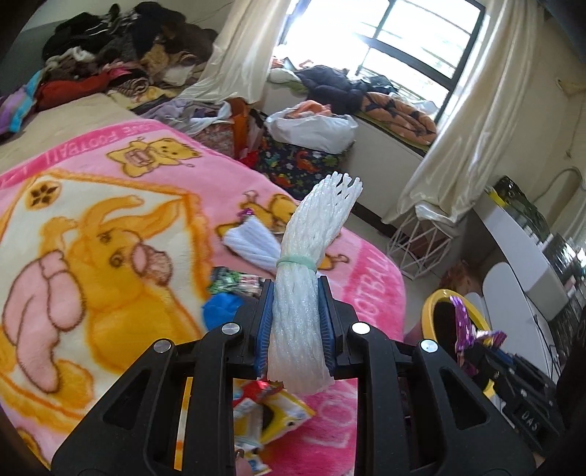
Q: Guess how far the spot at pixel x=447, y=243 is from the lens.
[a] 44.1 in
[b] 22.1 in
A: a
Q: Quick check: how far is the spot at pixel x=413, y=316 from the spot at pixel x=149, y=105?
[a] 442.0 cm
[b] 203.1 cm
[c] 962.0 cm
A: b
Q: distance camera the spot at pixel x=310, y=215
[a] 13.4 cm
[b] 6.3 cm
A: a
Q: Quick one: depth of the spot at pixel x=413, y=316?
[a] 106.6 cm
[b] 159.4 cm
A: a
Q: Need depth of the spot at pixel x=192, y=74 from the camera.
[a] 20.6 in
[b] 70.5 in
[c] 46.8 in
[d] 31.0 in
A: c
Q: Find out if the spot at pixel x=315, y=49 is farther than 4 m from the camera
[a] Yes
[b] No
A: b
